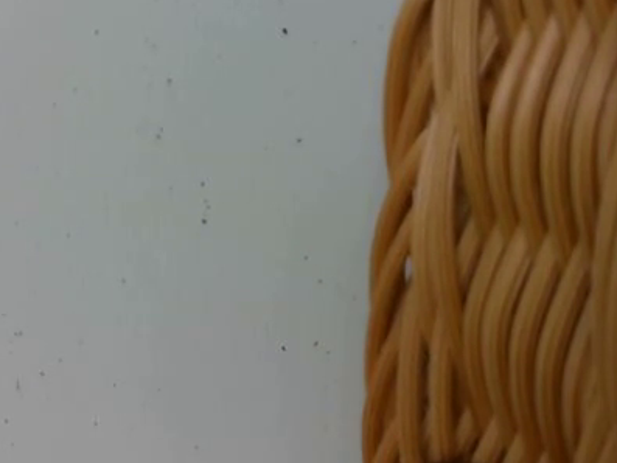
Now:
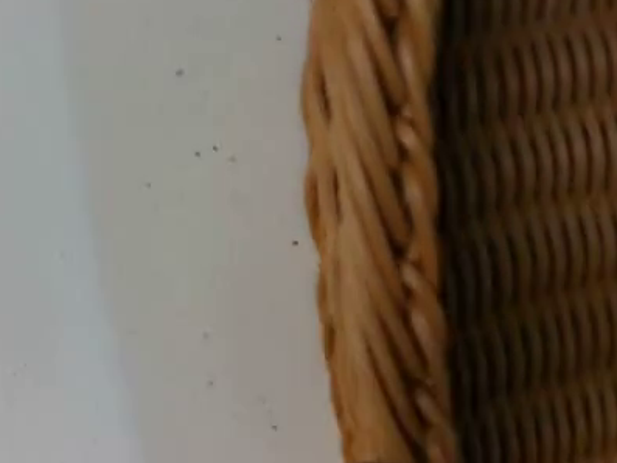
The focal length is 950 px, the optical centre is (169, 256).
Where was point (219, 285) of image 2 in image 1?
[191, 38]
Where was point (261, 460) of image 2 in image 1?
[167, 249]
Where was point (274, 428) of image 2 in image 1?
[191, 221]
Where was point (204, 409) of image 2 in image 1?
[130, 163]
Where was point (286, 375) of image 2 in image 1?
[222, 170]
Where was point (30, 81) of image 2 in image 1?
out of view
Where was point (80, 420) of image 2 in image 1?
[0, 106]
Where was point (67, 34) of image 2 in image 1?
out of view
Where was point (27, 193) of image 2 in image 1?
out of view
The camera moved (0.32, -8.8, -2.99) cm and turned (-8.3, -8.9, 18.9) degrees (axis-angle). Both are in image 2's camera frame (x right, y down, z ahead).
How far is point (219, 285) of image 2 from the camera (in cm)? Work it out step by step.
Same point in image 1: (191, 38)
Lens distortion: small
Corrected for the turn = (191, 38) rotated by (8.3, 8.9, -18.9) degrees = (242, -134)
Parallax in y = -134 - 285 = -419 px
Pixels from centre = -134 - 256 = -390 px
Depth = (focal length * move down - pixels from centre * move ahead) / parallax = (950 * (-8.8) - (-390) * (-2.99)) / (-419) = (-8360 - 1166.1) / (-419) = -9526.1 / (-419) = 22.7 cm
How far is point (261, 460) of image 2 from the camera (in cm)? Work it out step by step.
Same point in image 1: (167, 249)
Lens distortion: small
Corrected for the turn = (167, 249) rotated by (8.3, 8.9, -18.9) degrees = (289, 88)
Parallax in y = 88 - 460 = -372 px
Pixels from centre = 88 - 256 = -168 px
Depth = (focal length * move down - pixels from centre * move ahead) / parallax = (950 * (-8.8) - (-168) * (-2.99)) / (-372) = (-8360 - 502.32) / (-372) = -8862.32 / (-372) = 23.8 cm
